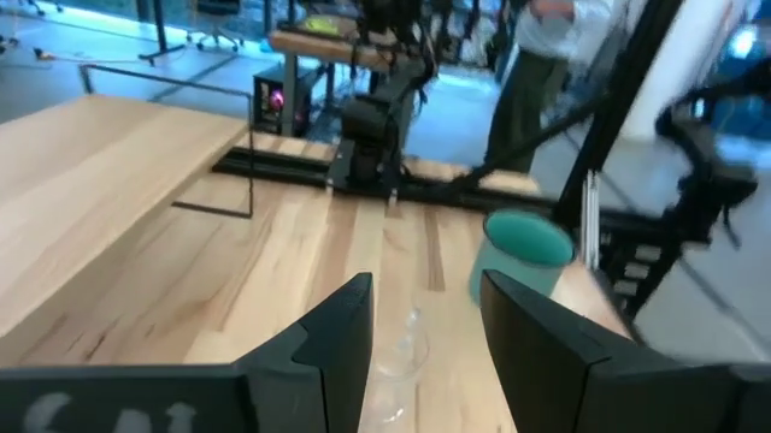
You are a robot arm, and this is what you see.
Input: tcp to the teal mug along the approach axis, how far
a: 194 millimetres
b: 294 millimetres
Output: b
Input: Should the jaws be shifted right to match up with the teal mug?
a: No
b: Yes
Output: b
